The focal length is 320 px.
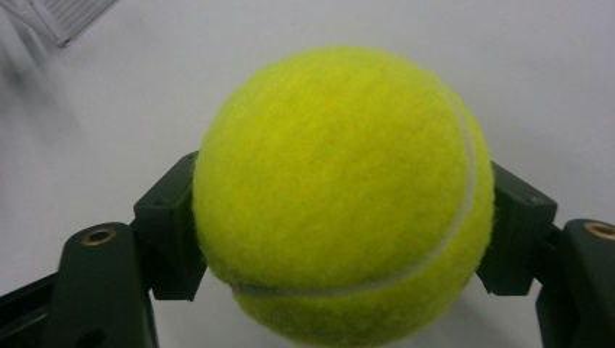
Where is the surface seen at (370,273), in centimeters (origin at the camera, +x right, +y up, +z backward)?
(1.1, -1.8, -5.7)

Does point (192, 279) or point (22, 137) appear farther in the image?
point (22, 137)

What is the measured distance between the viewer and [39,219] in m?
0.196

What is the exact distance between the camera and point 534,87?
143 millimetres

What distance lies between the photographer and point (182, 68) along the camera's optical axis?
209 millimetres

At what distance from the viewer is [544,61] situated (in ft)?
0.477

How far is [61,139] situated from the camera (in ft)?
0.711

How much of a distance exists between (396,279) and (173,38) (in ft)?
0.752

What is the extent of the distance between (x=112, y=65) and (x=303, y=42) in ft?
0.482

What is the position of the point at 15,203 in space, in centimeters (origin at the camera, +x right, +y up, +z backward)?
(-19.3, -2.0, -20.7)

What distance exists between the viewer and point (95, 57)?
0.785ft

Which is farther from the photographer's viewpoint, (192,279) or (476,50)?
(476,50)

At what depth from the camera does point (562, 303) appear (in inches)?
2.56

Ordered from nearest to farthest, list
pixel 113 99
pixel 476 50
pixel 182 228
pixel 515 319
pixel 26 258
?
pixel 182 228, pixel 515 319, pixel 476 50, pixel 26 258, pixel 113 99

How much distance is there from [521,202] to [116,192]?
0.200m

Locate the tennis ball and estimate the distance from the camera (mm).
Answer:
[340, 196], 56 mm

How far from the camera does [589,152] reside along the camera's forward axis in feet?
0.419

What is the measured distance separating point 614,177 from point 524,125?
37 millimetres
